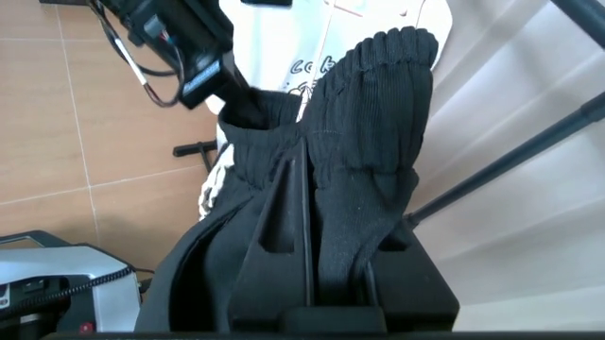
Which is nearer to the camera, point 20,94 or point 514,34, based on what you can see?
point 514,34

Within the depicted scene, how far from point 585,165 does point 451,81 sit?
30.6 centimetres

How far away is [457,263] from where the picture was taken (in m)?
0.860

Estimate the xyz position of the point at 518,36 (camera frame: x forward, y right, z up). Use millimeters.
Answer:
(568, 416, 250)

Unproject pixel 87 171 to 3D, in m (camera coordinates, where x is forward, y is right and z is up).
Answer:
(1.171, -0.814, -0.010)

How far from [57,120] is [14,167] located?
0.778 ft

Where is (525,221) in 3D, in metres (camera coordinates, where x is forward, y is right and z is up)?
(0.676, 0.509, -0.118)

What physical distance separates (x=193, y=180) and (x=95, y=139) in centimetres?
42.1

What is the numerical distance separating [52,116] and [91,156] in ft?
0.757

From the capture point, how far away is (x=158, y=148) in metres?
1.337

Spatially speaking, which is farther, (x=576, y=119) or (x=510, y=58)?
(x=510, y=58)

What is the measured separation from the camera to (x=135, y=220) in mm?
1160

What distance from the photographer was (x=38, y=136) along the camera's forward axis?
3.811ft

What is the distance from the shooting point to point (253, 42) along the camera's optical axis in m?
0.633

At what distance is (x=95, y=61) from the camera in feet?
4.639

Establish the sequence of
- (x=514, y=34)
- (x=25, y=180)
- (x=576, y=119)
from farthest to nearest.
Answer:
(x=25, y=180), (x=514, y=34), (x=576, y=119)

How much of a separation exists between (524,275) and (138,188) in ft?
4.228

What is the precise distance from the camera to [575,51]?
0.525 meters

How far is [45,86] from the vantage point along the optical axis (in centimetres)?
126.6

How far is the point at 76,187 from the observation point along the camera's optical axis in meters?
1.129

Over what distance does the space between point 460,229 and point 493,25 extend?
19.47 inches

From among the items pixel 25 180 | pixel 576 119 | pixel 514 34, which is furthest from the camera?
pixel 25 180
